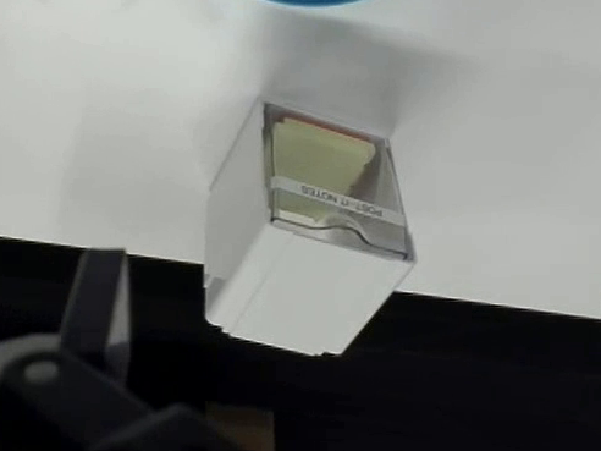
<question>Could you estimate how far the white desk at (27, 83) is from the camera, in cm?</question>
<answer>Roughly 65.8 cm.</answer>
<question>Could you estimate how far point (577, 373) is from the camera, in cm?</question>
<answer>Roughly 214.3 cm.</answer>
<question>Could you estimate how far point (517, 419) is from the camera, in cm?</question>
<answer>Roughly 226.5 cm.</answer>
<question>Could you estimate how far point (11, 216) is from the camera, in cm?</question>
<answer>Roughly 76.3 cm.</answer>
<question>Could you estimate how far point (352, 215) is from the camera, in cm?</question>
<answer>Roughly 62.4 cm.</answer>
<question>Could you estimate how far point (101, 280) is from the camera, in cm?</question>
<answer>Roughly 14.3 cm.</answer>
